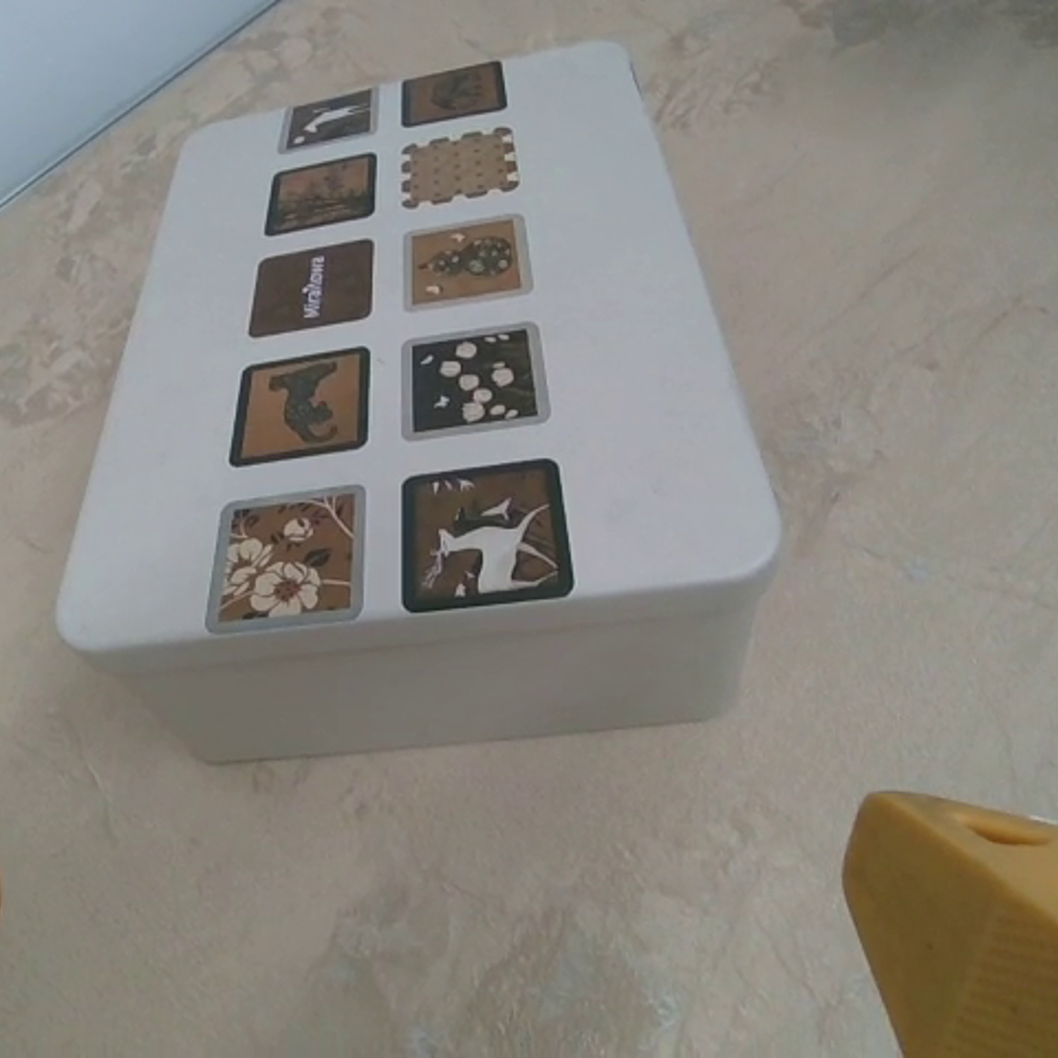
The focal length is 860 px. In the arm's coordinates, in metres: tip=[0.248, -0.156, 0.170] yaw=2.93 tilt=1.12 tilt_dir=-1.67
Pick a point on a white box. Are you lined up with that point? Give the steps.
White box: pixel (600, 594)
Going straight down, the gripper lands at: (550, 1027)
Offset right in the picture ~ 0.026 m
Offset up in the picture ~ 0.073 m
Picture right, in the arm's axes = (cos(yaw), sin(yaw)) = (cos(2.93), sin(2.93)) = (-0.978, 0.210)
Picture up, in the arm's axes = (-sin(yaw), cos(yaw)) = (-0.210, -0.978)
Move = offset right * picture right + offset up * picture up = 0.026 * (-0.978, 0.210) + 0.073 * (-0.210, -0.978) = (-0.041, -0.066) m
Goal = tip + move = (0.248, -0.156) + (-0.041, -0.066) = (0.207, -0.222) m
Length of the move = sqrt((-0.041)**2 + (-0.066)**2) = 0.078 m
Lined up (within 0.02 m)? 0.078 >= 0.02, so no
